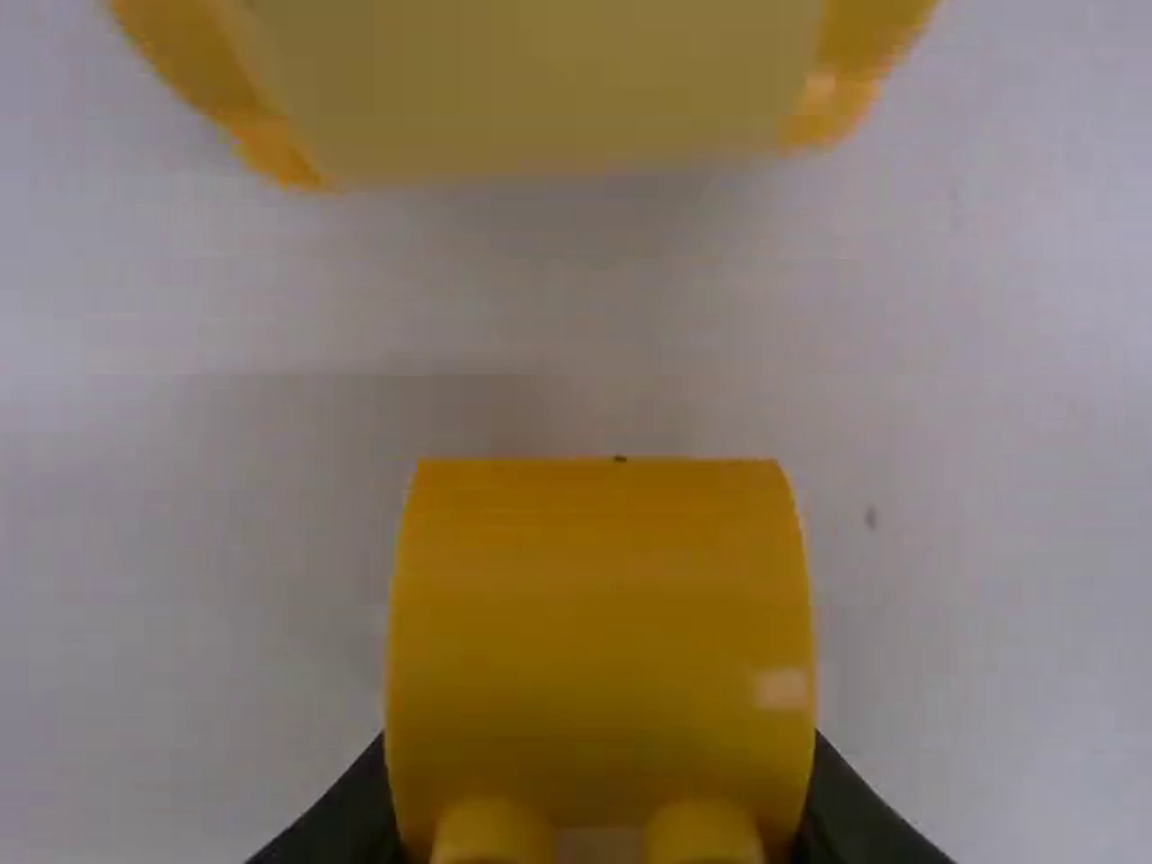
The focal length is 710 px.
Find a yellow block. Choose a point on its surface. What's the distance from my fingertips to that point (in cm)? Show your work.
Where the fingertips would meet: at (595, 694), depth ≈ 9.5 cm
Yellow block: at (603, 630), depth ≈ 5.8 cm
Ahead = object depth − fingertip depth = 5.8 − 9.5 = -3.7 cm
Right of the fingertips ≈ 0.1 cm
Down from the fingertips ≈ -1.9 cm
Straight-line distance = √(ahead² + right² + down²) = √((-3.7)² + 0.1² + (-1.9)²) = 4.2 cm
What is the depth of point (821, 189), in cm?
7.6
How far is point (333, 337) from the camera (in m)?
0.08
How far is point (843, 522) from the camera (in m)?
0.09
